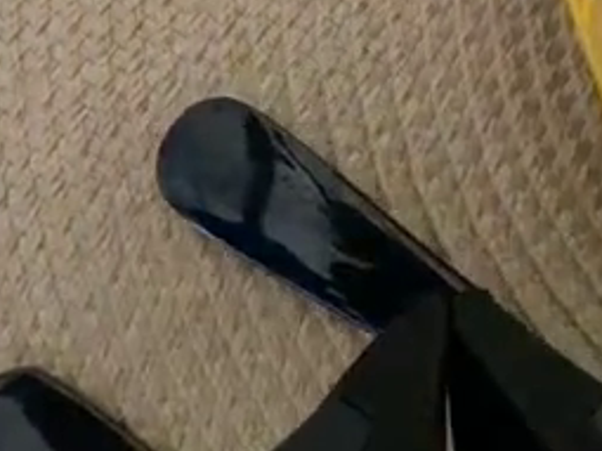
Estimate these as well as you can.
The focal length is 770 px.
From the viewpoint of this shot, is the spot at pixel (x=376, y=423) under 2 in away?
No.
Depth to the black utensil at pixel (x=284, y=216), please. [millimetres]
The camera is 111 mm from the black utensil at pixel (x=284, y=216).
